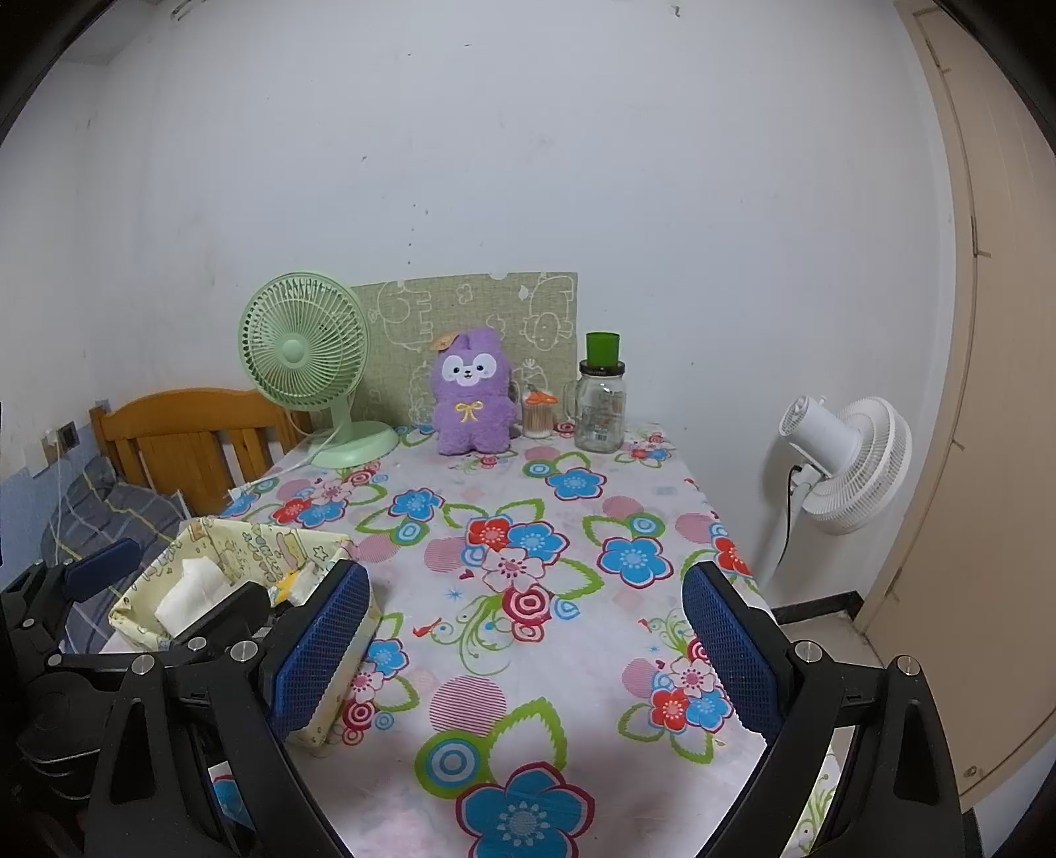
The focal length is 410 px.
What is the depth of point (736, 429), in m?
0.782
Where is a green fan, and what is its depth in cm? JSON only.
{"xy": [302, 329], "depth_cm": 49.5}
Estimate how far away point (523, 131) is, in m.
0.557
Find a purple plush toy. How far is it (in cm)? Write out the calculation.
Position in the image: (474, 412)
Endpoints: (433, 392), (508, 389)
Span in pixels = √((508 - 433)² + (392 - 389)²) = 75 px
Real span ≈ 12.6 cm
Distance = focal length · real span / span in pixels = 410 · 12.6 / 75 = 68.9 cm
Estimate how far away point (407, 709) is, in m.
0.257
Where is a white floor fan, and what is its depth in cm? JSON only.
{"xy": [856, 451], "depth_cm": 56.9}
